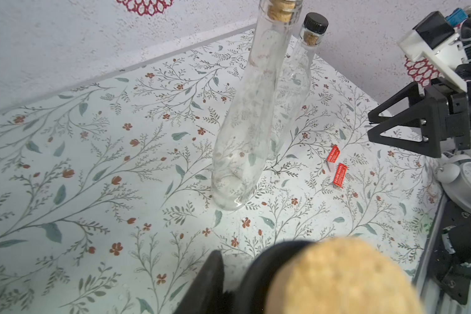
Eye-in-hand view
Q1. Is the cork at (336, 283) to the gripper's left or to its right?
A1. The answer is right.

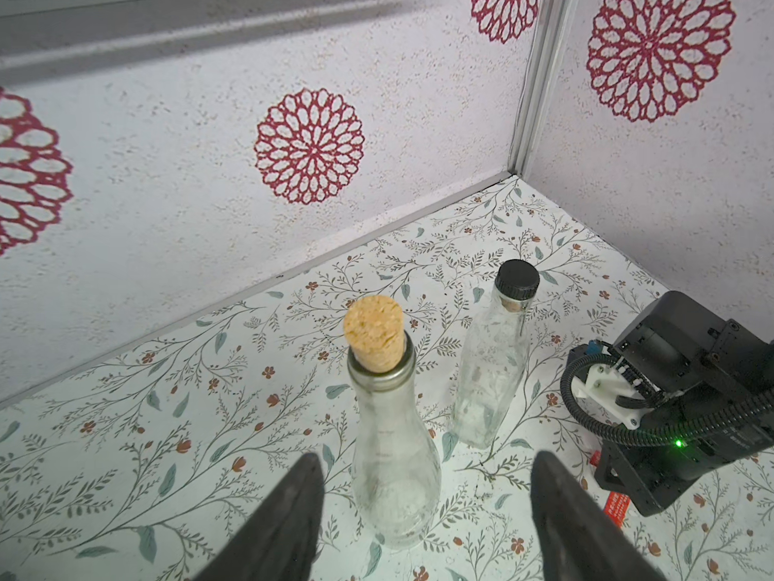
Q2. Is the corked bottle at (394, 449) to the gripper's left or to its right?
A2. The answer is left.

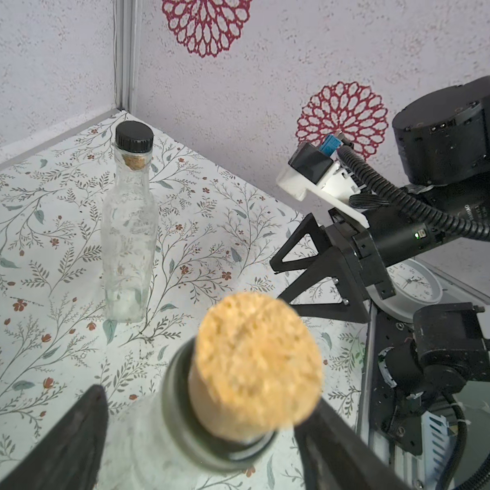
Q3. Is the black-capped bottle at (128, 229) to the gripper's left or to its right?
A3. The answer is left.

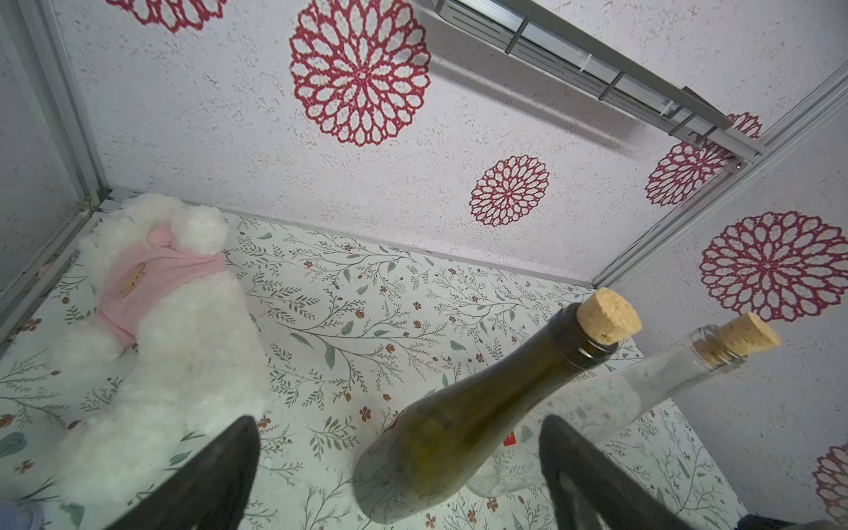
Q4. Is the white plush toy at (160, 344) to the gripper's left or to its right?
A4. The answer is left.

